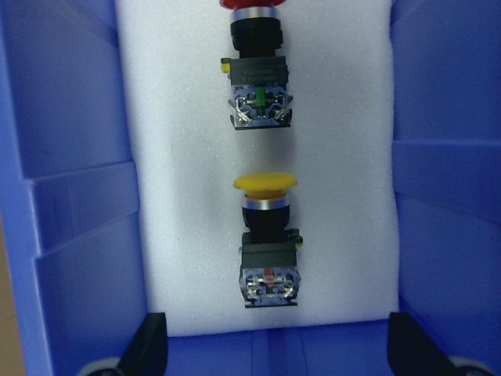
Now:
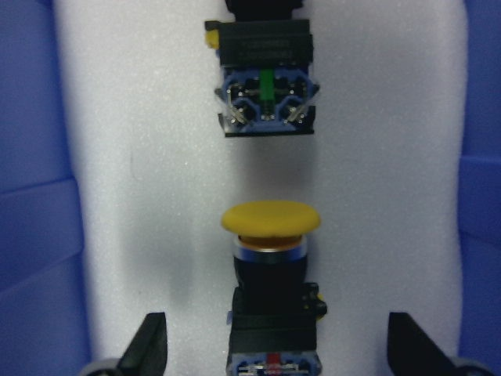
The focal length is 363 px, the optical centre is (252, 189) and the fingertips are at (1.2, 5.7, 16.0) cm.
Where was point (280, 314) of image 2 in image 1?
[272, 243]
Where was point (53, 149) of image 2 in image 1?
[120, 141]
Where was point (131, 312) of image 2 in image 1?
[173, 253]
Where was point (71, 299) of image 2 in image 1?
[133, 242]
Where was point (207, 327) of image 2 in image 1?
[225, 262]
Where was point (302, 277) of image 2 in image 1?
[286, 220]
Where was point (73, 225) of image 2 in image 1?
[133, 192]
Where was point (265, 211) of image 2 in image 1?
[262, 179]
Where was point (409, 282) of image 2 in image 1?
[361, 228]
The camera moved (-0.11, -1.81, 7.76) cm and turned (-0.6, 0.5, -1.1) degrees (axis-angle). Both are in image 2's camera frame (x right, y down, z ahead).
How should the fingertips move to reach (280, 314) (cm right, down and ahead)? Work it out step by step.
Same point in image 1: (272, 243)
Lens distortion: small
Corrected for the turn = (272, 243) rotated by (0.6, -0.5, 1.1) degrees = (268, 239)
Parallax in y = 239 − 314 = -75 px
Pixels from centre = 239 − 189 = 50 px
Depth = (focal length × move down − pixels from centre × move ahead) / parallax = (363 × (-1.81) − 50 × 7.76) / (-75) = (-657.03 − 388) / (-75) = -1045.03 / (-75) = 13.9 cm
Right of the camera = (x − centre x) × depth / focal length = (280 − 252) × 13.9 / 363 = 1.1 cm
Down from the camera = (y − centre y) × depth / focal length = (314 − 189) × 13.9 / 363 = 4.8 cm
Offset = (right, down, depth) − fingertips = (1.1, 4.8, 13.9) − (1.2, 5.7, 16.0) = (-0.1, -0.9, -2.1) cm
If I closed now, would that point be between the fingertips? maybe
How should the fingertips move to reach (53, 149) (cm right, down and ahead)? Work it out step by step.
Same point in image 1: (120, 141)
Lens distortion: small
Corrected for the turn = (120, 141) rotated by (0.6, -0.5, 1.1) degrees = (117, 134)
Parallax in x = 117 − 53 = 64 px
Pixels from centre = 117 − 252 = -135 px
Depth = (focal length × move right − pixels from centre × move ahead) / parallax = (363 × (-0.11) − (-135) × 7.76) / 64 = (-39.93 − (-1047.6)) / 64 = 1007.67 / 64 = 15.7 cm
Right of the camera = (x − centre x) × depth / focal length = (53 − 252) × 15.7 / 363 = -8.6 cm
Down from the camera = (y − centre y) × depth / focal length = (149 − 189) × 15.7 / 363 = -1.7 cm
Offset = (right, down, depth) − fingertips = (-8.6, -1.7, 15.7) − (1.2, 5.7, 16.0) = (-9.8, -7.4, -0.3) cm
If I closed now, would that point be between the fingertips? no
